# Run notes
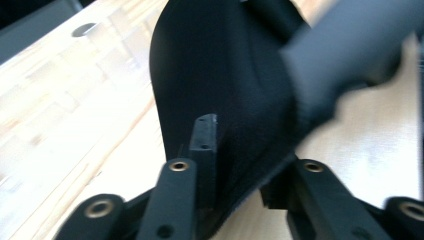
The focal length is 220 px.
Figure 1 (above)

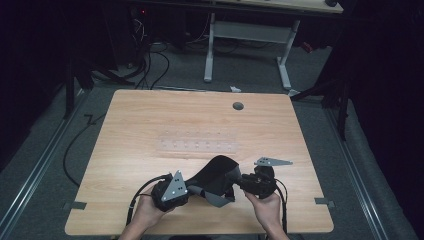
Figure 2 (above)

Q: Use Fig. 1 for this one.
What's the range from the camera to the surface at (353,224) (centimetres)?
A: 5.2
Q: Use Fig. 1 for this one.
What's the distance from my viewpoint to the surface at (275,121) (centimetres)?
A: 7.0
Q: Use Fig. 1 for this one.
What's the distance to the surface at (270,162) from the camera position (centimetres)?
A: 7.1
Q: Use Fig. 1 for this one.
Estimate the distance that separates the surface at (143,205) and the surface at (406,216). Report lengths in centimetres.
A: 7.5
